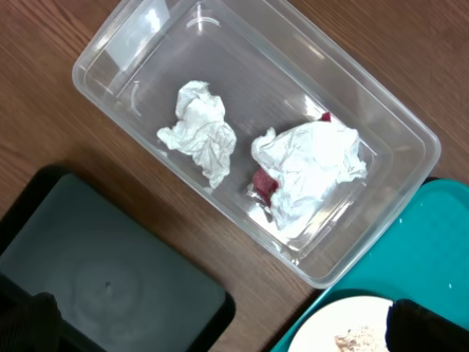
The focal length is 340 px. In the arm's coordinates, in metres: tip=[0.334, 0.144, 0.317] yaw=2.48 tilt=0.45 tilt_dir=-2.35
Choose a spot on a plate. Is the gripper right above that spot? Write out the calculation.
Plate: at (354, 312)
Where the gripper would land: (209, 216)
Error right in the image: about 0.178 m
Error up in the image: about -0.116 m
Image right, in the arm's axes = (cos(yaw), sin(yaw)) = (cos(2.48), sin(2.48)) = (-0.789, 0.614)
Image up, in the arm's axes = (-sin(yaw), cos(yaw)) = (-0.614, -0.789)
Move = error right * image right + error up * image up = 0.178 * (-0.789, 0.614) + (-0.116) * (-0.614, -0.789) = (-0.069, 0.201) m
Target = tip + move = (0.334, 0.144) + (-0.069, 0.201) = (0.265, 0.345) m
Length of the move = sqrt((-0.069)^2 + 0.201^2) = 0.213 m
Lined up (within 0.02 m)? 0.213 >= 0.02, so no
